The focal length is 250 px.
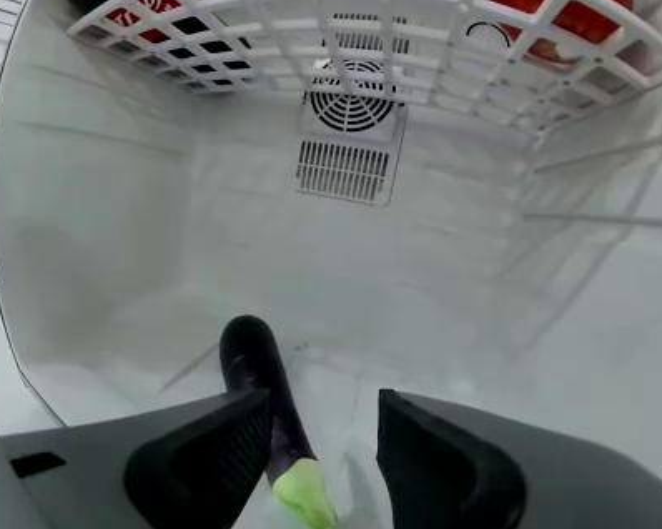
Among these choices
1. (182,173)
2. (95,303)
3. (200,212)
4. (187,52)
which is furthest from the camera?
(200,212)

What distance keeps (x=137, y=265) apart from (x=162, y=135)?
0.443ft

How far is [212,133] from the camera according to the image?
0.253 m

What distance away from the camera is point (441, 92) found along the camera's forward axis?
0.513ft

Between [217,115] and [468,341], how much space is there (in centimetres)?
36.8

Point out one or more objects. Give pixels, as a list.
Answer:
- eggplant (255, 373)

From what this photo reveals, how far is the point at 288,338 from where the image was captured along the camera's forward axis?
259mm

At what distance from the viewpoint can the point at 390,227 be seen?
0.236 meters

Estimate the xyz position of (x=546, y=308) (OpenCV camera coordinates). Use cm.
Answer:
(14.3, 2.9, 13.7)

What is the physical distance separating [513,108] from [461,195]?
8.7 centimetres

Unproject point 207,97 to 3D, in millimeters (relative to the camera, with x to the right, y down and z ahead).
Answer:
(-140, -191, 237)

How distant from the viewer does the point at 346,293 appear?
25.7 cm

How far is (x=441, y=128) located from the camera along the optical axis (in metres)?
0.207

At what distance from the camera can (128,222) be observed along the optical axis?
0.199 m

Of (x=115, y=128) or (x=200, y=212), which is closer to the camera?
(x=115, y=128)

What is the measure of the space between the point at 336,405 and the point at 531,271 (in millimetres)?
182

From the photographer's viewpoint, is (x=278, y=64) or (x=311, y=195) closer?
(x=278, y=64)

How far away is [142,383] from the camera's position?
0.490 feet
